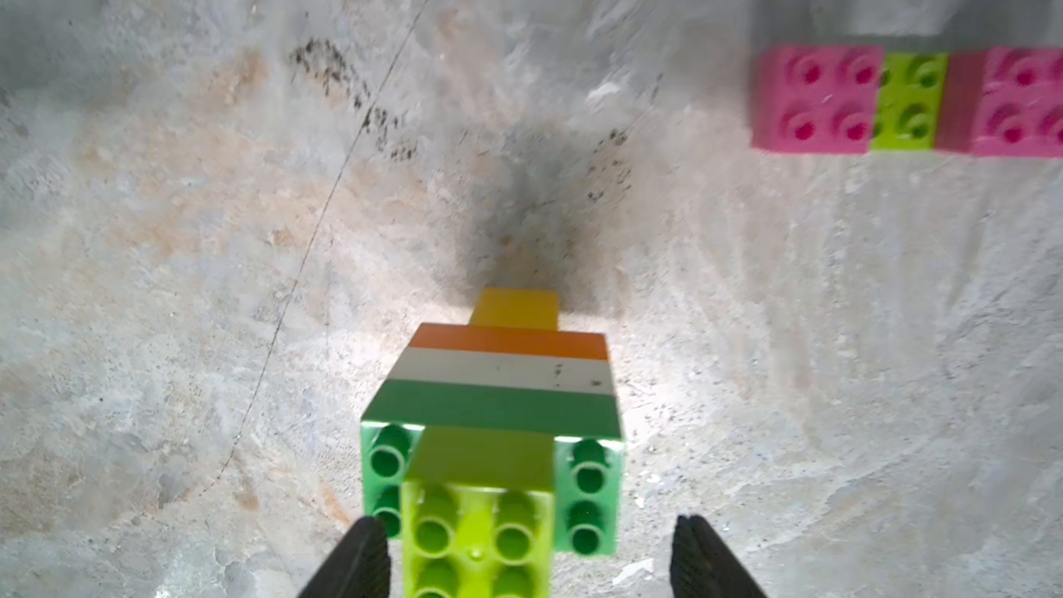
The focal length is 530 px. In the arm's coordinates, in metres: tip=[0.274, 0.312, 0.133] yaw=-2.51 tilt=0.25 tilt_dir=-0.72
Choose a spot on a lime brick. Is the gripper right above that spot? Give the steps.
Lime brick: pixel (479, 555)
Spot straight below the gripper: (529, 497)
Offset right in the image ≈ -0.010 m
Offset up in the image ≈ -0.014 m
Image right, in the arm's axes = (cos(yaw), sin(yaw)) = (cos(-2.51), sin(-2.51)) = (-0.807, -0.590)
Image up, in the arm's axes = (-sin(yaw), cos(yaw)) = (0.590, -0.807)
Move = offset right × image right + offset up × image up = -0.010 × (-0.807, -0.590) + (-0.014) × (0.590, -0.807) = (0.000, 0.017) m
Goal = tip + move = (0.274, 0.312) + (0.000, 0.017) = (0.274, 0.329) m
Length of the move = √(0.000² + 0.017²) = 0.017 m
Lined up (within 0.02 m)? 0.017 < 0.02, so yes
